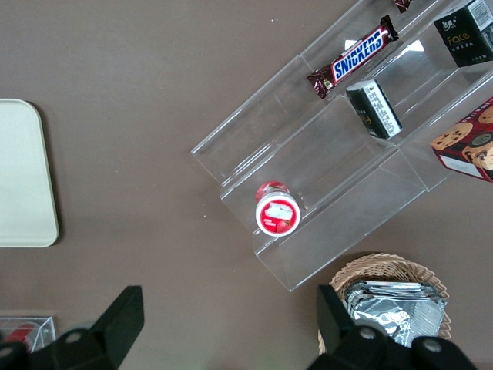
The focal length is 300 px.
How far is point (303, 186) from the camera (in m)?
0.50
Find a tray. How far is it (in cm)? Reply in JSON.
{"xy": [22, 173], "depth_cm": 52.3}
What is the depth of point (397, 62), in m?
0.47
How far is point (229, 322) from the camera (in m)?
0.60
